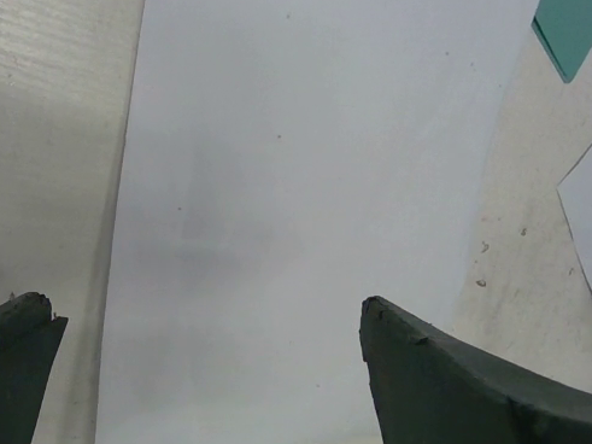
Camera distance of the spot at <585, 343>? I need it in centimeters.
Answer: 44.4 centimeters
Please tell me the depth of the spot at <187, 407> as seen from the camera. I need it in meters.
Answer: 0.229 meters
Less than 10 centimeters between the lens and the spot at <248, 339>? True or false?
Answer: false
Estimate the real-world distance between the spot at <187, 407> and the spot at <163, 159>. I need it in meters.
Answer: 0.113 meters
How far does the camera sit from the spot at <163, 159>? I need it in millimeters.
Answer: 195 millimeters
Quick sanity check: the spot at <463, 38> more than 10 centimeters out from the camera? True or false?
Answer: true
